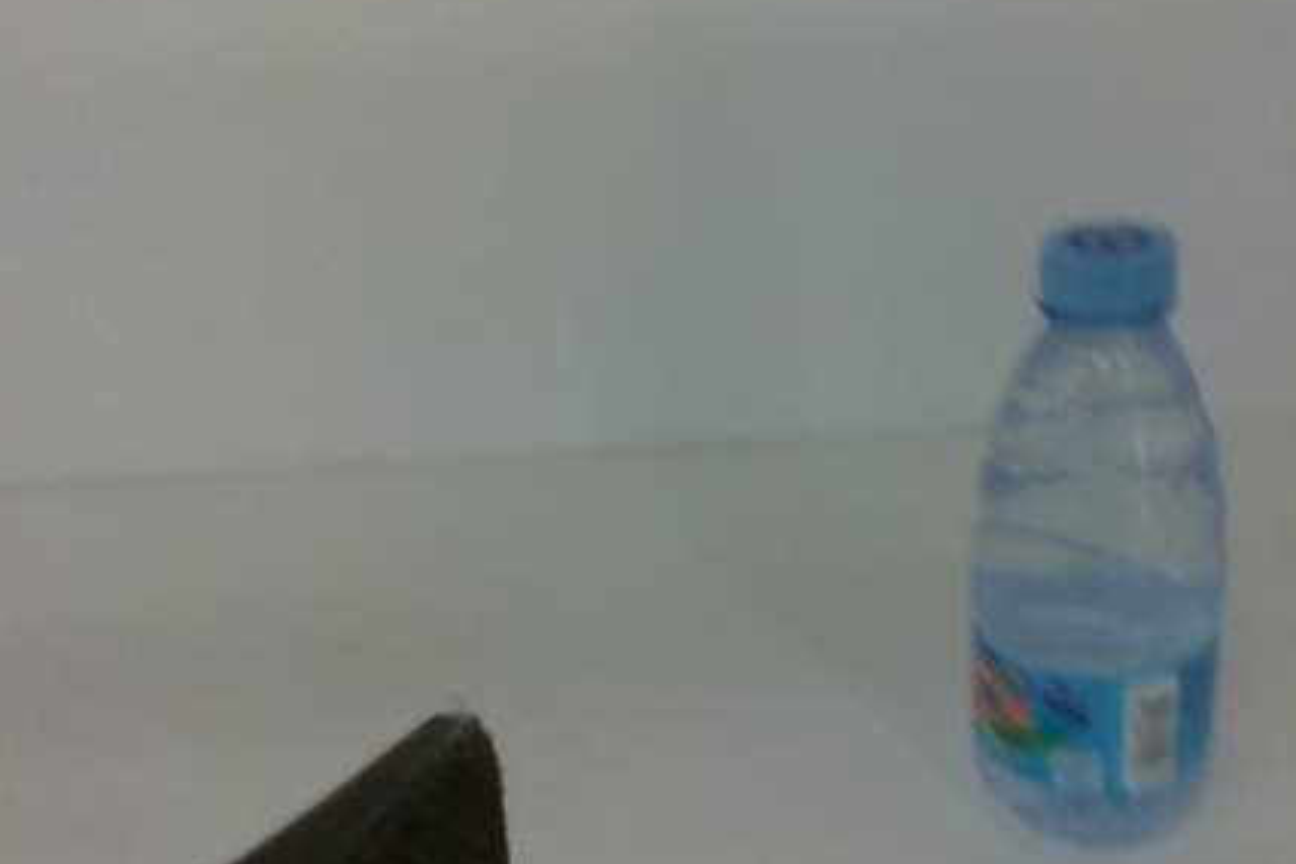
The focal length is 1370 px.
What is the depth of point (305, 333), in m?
0.573
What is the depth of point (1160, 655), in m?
0.333
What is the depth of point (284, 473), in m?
0.602
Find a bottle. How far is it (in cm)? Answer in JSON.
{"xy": [1102, 512], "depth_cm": 32.3}
